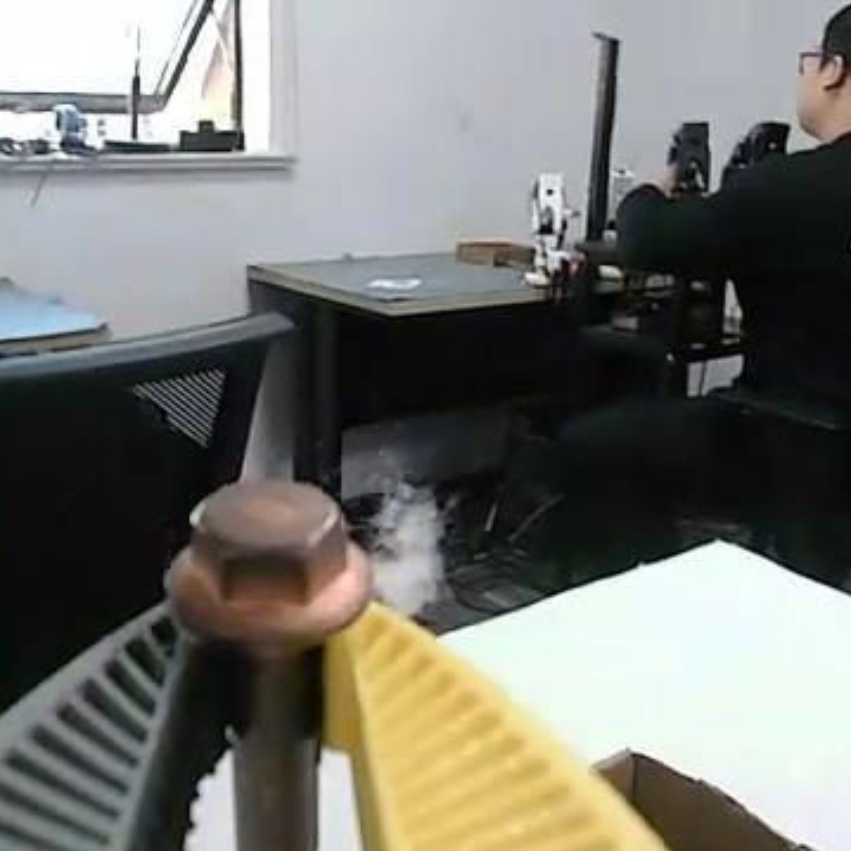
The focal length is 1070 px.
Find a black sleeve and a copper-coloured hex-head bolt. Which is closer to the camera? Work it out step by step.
Black sleeve: at (736, 224), depth ≈ 179.3 cm
Copper-coloured hex-head bolt: at (271, 579), depth ≈ 11.0 cm
Depths: 11.0 < 179.3
Answer: copper-coloured hex-head bolt
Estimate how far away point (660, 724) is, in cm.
58.0
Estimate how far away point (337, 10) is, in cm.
263.8
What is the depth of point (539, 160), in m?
3.024
